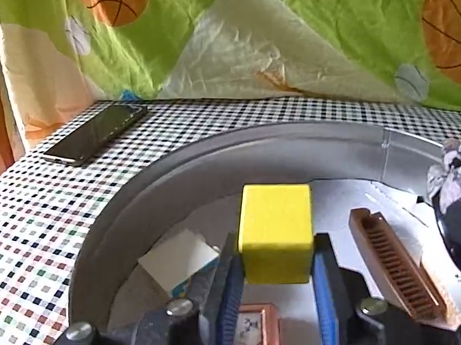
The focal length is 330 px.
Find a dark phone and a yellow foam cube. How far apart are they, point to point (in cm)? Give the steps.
Dark phone: at (95, 133), depth ≈ 38.4 cm
Yellow foam cube: at (275, 231), depth ≈ 10.8 cm
Offset in the image plane ≈ 23.9 cm
Depth offset = 38.4 - 10.8 = 27.6 cm
Distance = √(offset in the image plane² + depth offset²) = √(23.9² + 27.6²) = 36.5 cm
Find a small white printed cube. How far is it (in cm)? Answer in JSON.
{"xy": [177, 258], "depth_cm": 17.6}
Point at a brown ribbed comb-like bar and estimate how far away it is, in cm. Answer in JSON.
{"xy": [397, 266], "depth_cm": 19.5}
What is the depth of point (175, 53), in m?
0.438
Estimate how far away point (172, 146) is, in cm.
37.0
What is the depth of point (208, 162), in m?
0.251
